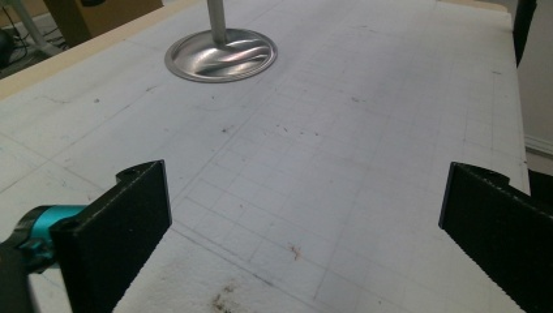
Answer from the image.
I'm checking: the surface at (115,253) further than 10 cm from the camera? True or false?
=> false
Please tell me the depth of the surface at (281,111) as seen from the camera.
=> 29.7 cm
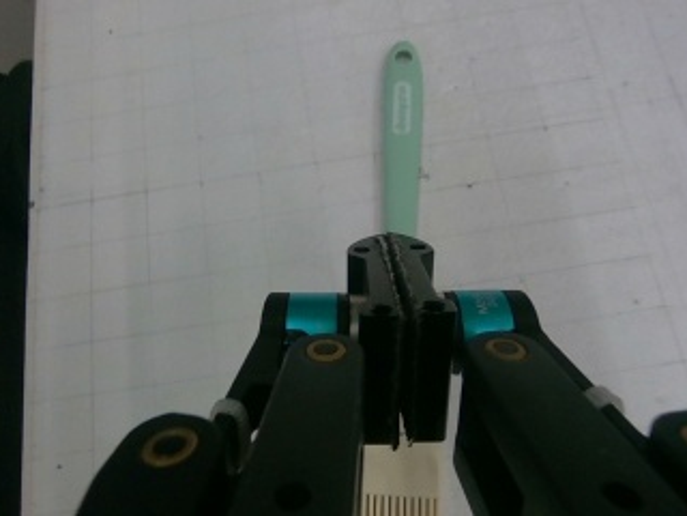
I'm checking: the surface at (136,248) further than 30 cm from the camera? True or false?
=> false
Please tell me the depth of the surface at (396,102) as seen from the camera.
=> 19.0 cm
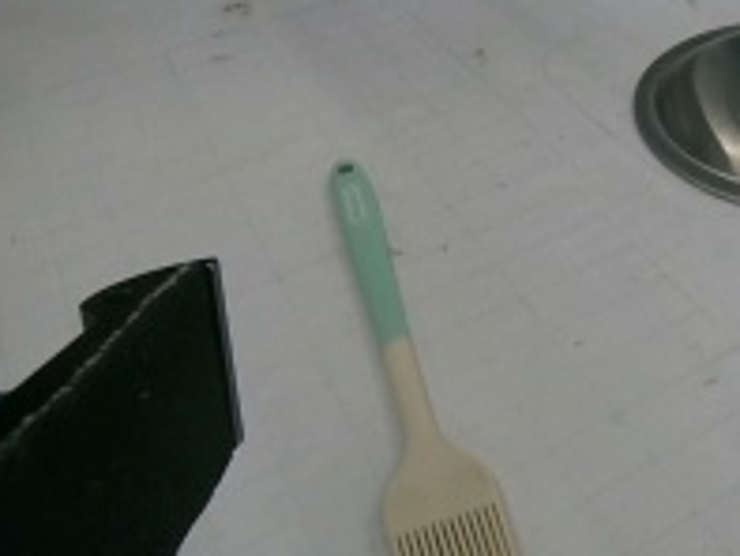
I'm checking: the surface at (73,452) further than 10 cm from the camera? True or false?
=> false
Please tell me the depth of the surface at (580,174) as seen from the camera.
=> 32.3 cm
